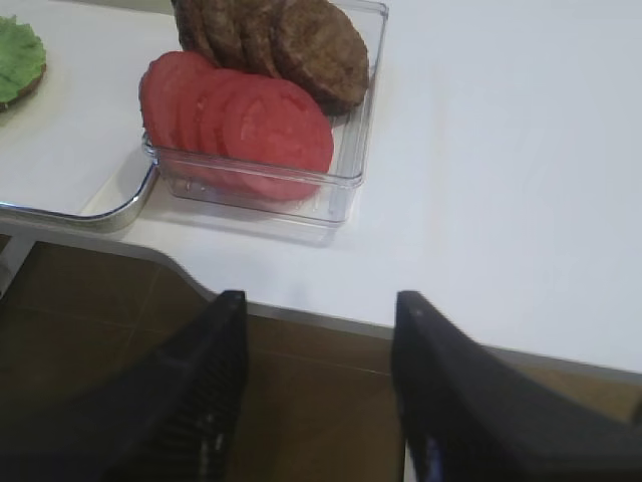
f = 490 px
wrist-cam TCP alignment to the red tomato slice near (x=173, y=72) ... left: 9 cm, up: 4 cm
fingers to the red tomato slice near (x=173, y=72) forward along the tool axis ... 21 cm
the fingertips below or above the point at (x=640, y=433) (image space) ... above
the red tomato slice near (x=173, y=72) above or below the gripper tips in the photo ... above
